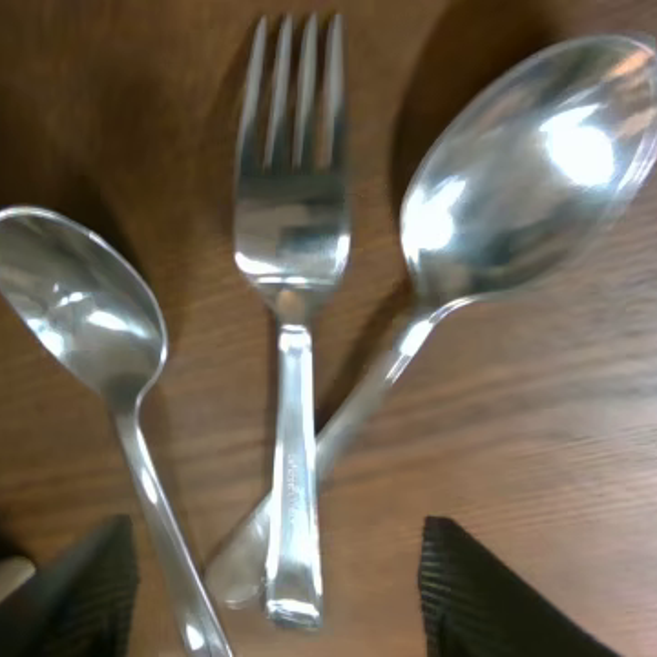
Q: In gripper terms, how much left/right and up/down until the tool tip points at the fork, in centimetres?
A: Right 0.5 centimeters, then up 3.4 centimeters.
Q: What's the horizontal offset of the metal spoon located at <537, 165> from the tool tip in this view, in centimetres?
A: Right 5.4 centimeters.
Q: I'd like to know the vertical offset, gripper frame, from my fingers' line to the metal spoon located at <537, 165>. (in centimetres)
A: Up 5.1 centimeters.
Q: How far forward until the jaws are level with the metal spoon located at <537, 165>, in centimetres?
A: 5.1 centimeters.
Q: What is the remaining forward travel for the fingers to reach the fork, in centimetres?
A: 6.3 centimeters.
